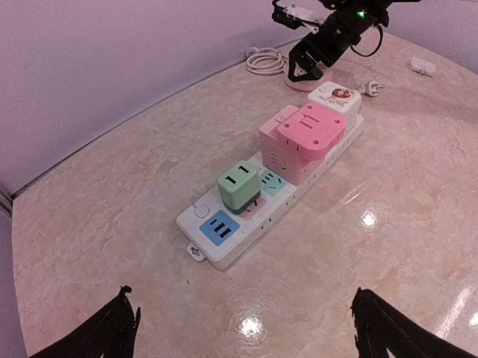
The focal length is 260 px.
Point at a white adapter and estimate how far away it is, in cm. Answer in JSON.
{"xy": [335, 98], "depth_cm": 30.6}
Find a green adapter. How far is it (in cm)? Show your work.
Pixel: (240, 187)
Edges: (222, 200), (258, 172)
Size in pixels = √((258 − 222)² + (200 − 172)²) = 46 px
Physical size ≈ 5.0 cm
Depth = focal length × physical size ÷ size in pixels = 260 × 5.0 ÷ 46 = 28.3 cm
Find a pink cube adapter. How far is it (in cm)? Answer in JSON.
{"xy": [302, 141], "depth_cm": 24.4}
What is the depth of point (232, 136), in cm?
42.2
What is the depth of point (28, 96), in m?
0.374
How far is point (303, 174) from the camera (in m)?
0.291
